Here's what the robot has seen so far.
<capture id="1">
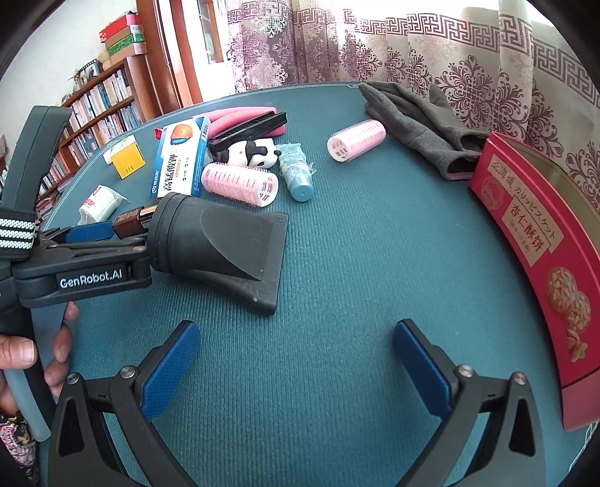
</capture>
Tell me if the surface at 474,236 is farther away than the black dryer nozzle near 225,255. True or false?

true

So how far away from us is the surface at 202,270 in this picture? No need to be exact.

~12 centimeters

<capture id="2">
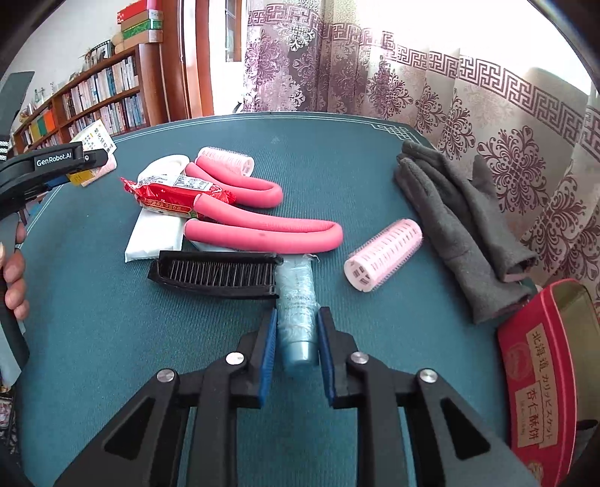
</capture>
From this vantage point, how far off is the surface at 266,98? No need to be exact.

~40 centimeters

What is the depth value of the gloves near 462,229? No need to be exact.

~16 centimeters

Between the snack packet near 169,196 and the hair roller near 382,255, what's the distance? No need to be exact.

~18 centimeters

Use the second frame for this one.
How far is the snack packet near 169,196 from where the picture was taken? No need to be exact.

~17 centimeters

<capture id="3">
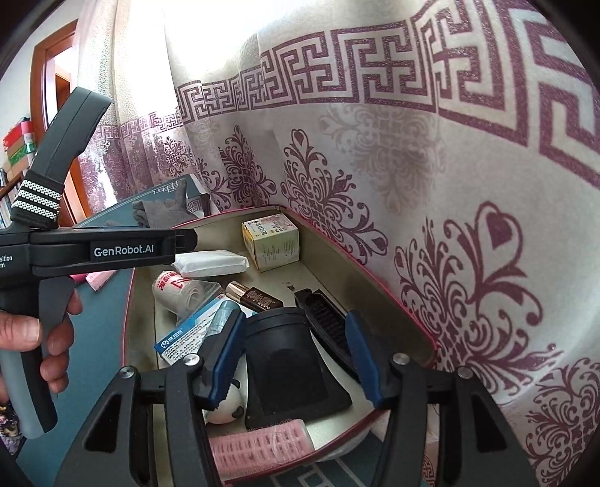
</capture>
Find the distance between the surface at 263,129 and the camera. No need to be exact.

~21 centimeters

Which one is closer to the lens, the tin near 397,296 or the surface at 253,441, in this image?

the surface at 253,441

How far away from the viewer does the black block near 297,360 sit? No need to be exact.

~13 centimeters

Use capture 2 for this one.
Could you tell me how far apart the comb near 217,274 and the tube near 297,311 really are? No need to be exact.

~5 centimeters

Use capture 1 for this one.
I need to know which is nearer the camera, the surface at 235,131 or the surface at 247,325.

the surface at 247,325

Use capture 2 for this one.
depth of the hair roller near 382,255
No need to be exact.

~15 centimeters

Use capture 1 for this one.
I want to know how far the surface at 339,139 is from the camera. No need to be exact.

~19 centimeters

